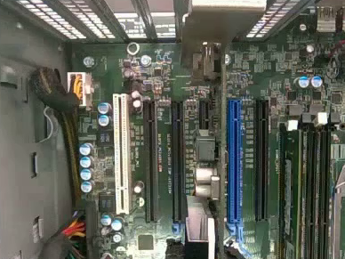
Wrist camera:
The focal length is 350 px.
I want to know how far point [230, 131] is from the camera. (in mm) It's about 265 millimetres away.
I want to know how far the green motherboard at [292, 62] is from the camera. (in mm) It's about 271 millimetres away.
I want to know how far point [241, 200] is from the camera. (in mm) It's about 269 millimetres away.
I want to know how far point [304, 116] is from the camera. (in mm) It's about 271 millimetres away.
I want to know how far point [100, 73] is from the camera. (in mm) It's about 273 millimetres away.
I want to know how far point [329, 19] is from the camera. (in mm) It's about 247 millimetres away.
